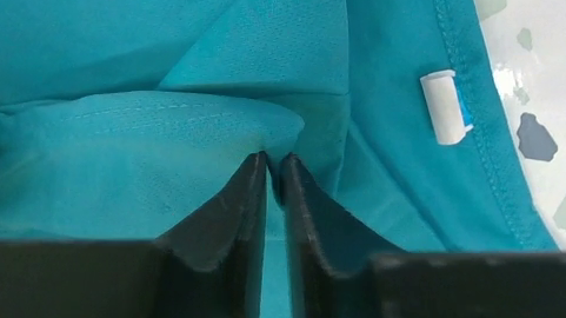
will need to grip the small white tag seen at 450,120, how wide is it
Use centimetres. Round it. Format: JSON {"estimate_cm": 1}
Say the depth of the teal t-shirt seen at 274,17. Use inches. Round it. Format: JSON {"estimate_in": 6}
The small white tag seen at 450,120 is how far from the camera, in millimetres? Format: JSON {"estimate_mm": 166}
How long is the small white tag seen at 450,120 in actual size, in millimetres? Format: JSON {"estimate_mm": 27}
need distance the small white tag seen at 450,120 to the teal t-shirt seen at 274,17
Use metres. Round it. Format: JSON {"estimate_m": 0.07}
